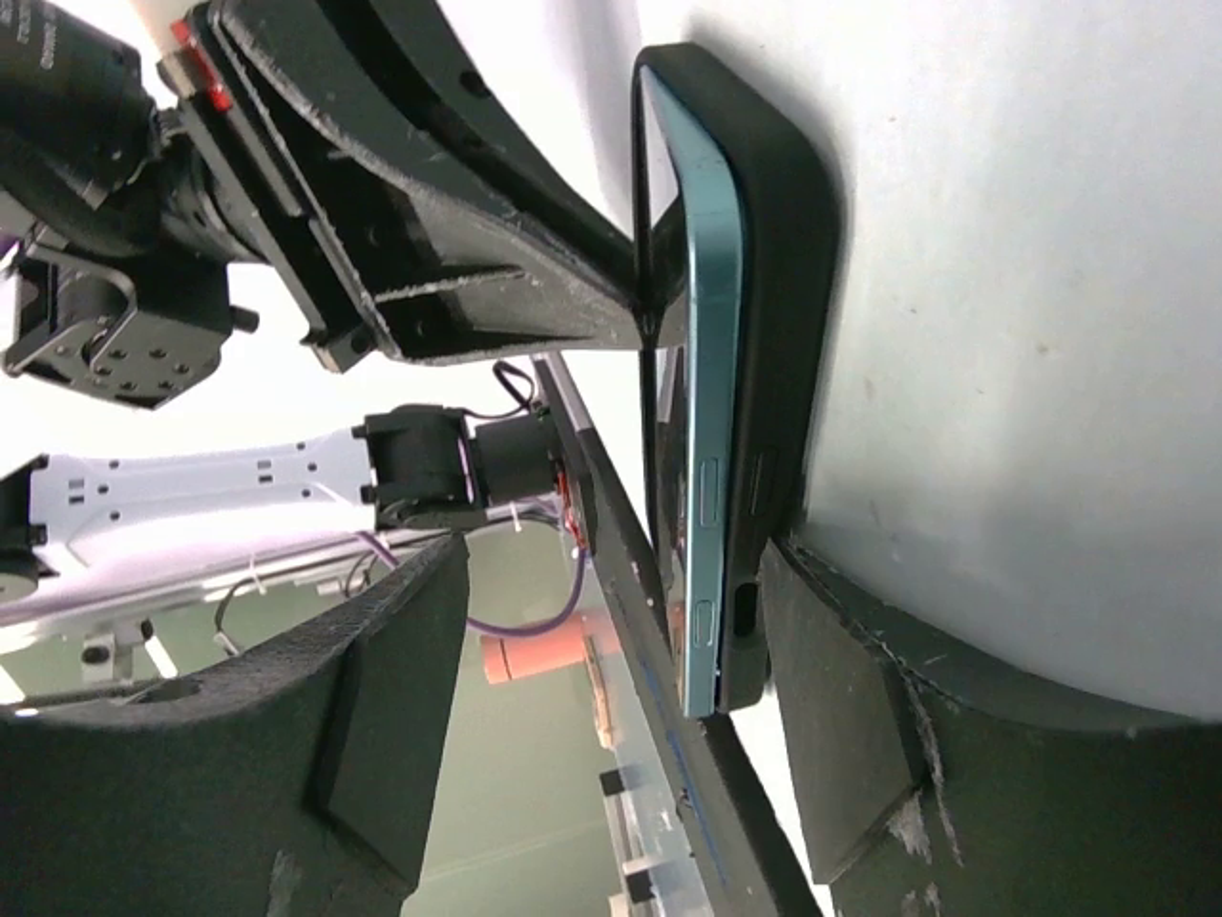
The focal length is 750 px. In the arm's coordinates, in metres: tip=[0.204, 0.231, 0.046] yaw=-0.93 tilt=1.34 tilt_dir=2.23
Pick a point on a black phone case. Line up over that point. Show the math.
Black phone case: at (787, 186)
Where the gripper would land: (685, 533)
Offset right in the image ≈ -0.011 m, after correcting for the viewing angle (in raw pixels, the point is right of the landing spot)
Offset up in the image ≈ 0.069 m
Image right, in the arm's axes = (cos(yaw), sin(yaw)) = (cos(-0.93), sin(-0.93)) = (0.598, -0.802)
Image up, in the arm's axes = (-sin(yaw), cos(yaw)) = (0.802, 0.598)
Move = offset right × image right + offset up × image up = -0.011 × (0.598, -0.802) + 0.069 × (0.802, 0.598) = (0.049, 0.050) m
Goal = tip + move = (0.204, 0.231) + (0.049, 0.050) = (0.253, 0.281) m
Length of the move = √(0.049² + 0.050²) = 0.070 m
Lined up to begin with (within 0.02 m)? 0.070 ≥ 0.02, so no
